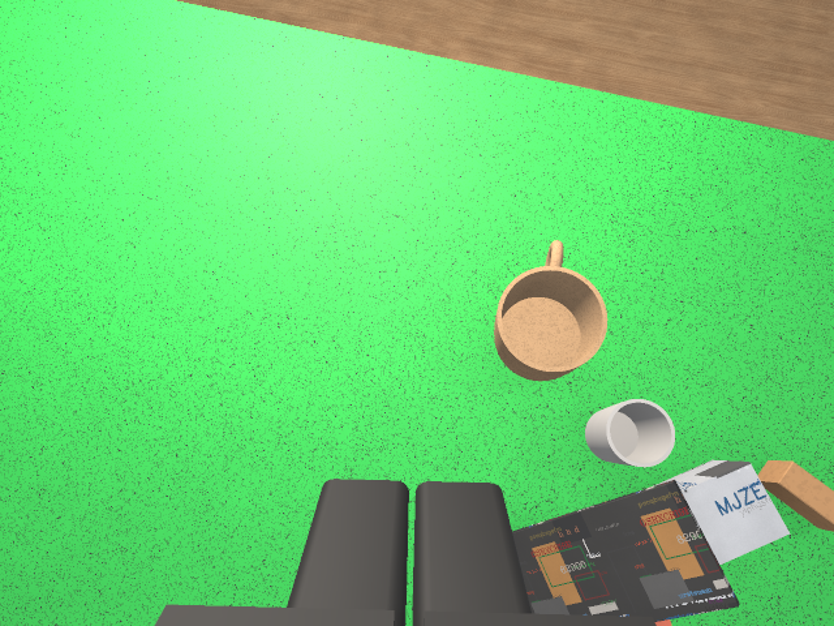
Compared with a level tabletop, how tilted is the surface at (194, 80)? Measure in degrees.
about 0 degrees
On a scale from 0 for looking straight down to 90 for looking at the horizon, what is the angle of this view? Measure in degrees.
about 15 degrees
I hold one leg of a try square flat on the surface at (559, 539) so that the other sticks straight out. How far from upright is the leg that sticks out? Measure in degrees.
about 33 degrees
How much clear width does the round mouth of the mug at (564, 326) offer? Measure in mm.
about 79 mm
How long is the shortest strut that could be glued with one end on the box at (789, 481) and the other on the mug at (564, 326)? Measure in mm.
about 171 mm
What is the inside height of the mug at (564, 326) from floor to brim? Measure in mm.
about 75 mm
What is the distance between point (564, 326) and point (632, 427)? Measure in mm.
about 104 mm
